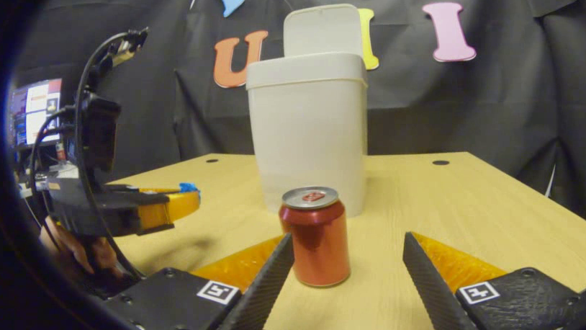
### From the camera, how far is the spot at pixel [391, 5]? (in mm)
642 mm

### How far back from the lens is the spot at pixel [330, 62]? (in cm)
31.2 cm

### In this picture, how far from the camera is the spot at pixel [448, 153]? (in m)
0.683 m

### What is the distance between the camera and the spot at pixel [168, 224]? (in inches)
9.2 in

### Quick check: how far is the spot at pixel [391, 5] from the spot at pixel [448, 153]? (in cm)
71.6 cm

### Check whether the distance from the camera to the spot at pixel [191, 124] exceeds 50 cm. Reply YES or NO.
YES

